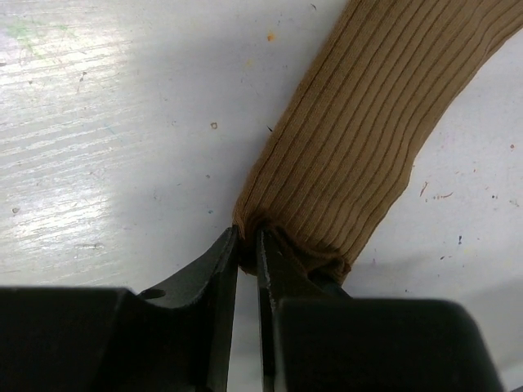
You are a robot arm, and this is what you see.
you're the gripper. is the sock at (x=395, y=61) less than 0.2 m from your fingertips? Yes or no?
yes
